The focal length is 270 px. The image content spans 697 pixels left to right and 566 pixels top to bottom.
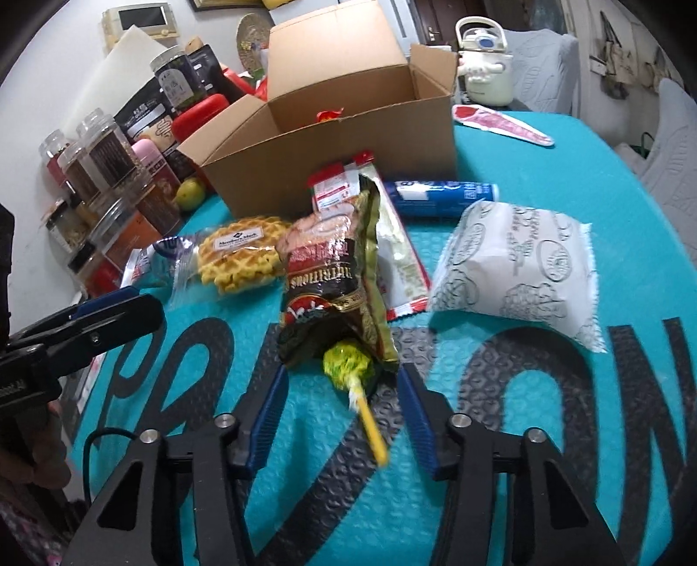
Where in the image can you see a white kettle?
(484, 65)

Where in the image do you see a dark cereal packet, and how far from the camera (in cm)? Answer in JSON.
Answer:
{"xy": [331, 288], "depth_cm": 11.8}

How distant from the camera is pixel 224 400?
155 mm

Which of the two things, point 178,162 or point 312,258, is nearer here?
point 312,258

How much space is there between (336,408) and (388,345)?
0.144ft

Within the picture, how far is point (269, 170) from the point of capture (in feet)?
0.703

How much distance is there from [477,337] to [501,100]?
0.482 meters

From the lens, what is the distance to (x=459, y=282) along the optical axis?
12.4 cm

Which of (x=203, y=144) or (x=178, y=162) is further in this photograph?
(x=178, y=162)

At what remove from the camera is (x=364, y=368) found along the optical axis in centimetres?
11.8

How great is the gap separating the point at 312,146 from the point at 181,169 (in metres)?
0.358

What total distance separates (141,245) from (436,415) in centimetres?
37.3

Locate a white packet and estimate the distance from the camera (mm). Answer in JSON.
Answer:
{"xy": [514, 270], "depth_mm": 105}

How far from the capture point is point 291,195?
0.783 feet

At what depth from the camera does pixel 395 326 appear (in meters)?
0.152

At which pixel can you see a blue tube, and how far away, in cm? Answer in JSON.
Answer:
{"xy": [440, 196], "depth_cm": 17.4}

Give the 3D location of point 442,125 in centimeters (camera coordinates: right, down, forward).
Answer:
(7.9, -13.6, 17.0)

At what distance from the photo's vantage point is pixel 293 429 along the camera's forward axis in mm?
132

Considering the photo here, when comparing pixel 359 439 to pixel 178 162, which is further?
pixel 178 162

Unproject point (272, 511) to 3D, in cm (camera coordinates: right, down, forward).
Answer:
(-3.6, 11.2, 10.4)

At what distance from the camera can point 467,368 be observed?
0.405 feet

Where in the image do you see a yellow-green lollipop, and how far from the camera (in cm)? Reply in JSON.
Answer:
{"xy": [346, 359], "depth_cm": 12.0}
